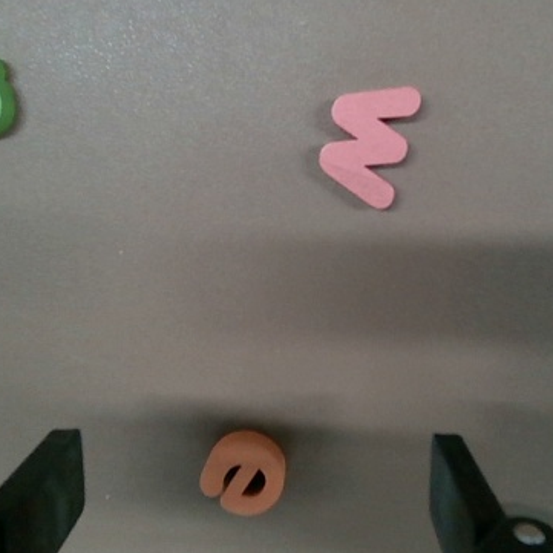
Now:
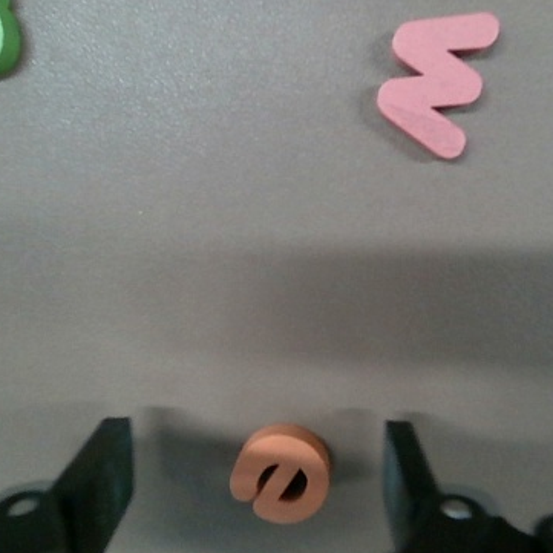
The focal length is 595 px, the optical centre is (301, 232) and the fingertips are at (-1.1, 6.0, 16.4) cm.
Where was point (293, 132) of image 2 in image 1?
[250, 184]
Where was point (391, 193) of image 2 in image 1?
[334, 235]
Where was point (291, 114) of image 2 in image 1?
[248, 168]
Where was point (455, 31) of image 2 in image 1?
[384, 102]
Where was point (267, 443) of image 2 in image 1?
[230, 447]
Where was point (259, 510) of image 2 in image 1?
[225, 505]
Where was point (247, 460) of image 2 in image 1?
[215, 460]
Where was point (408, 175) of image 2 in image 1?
[347, 220]
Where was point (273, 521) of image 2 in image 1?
[238, 513]
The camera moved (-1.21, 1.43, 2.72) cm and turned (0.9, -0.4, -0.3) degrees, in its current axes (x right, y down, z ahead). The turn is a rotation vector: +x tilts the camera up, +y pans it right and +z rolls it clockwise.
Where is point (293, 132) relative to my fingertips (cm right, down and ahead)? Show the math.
Same point in image 1: (250, 184)
Lens distortion: small
Without the rotation = (250, 184) rotated by (-0.9, 0.4, 0.3) degrees = (254, 193)
Shift in y = 193 - 132 = 61 px
Pixels from centre = 193 - 232 = -39 px
Depth = (focal length * move down - pixels from centre * move ahead) / shift = (595 * 1.43 - (-39) * 2.72) / 61 = (850.85 - (-106.08)) / 61 = 956.93 / 61 = 15.7 cm
Right of the camera = (x - centre x) * depth / focal length = (293 - 301) * 15.7 / 595 = -0.2 cm
Down from the camera = (y - centre y) * depth / focal length = (132 - 232) * 15.7 / 595 = -2.6 cm
From the fingertips = (right, down, depth) - fingertips = (-0.2, -2.6, 15.7) - (-1.1, 6.0, 16.4) = (0.9, -8.6, -0.7) cm
Between the fingers? no
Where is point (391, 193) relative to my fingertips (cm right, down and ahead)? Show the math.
Same point in image 1: (334, 235)
Lens distortion: small
Without the rotation = (334, 235) rotated by (-0.9, 0.4, 0.3) degrees = (338, 245)
Shift in x = 338 - 391 = -53 px
Pixels from centre = 338 - 301 = 37 px
Depth = (focal length * move right - pixels from centre * move ahead) / shift = (595 * (-1.21) - 37 * 2.72) / (-53) = (-719.95 - 100.64) / (-53) = -820.59 / (-53) = 15.5 cm
Right of the camera = (x - centre x) * depth / focal length = (391 - 301) * 15.5 / 595 = 2.3 cm
Down from the camera = (y - centre y) * depth / focal length = (193 - 232) * 15.5 / 595 = -1.0 cm
From the fingertips = (right, down, depth) - fingertips = (2.3, -1.0, 15.5) - (-1.1, 6.0, 16.4) = (3.4, -7.0, -0.9) cm
Between the fingers? no
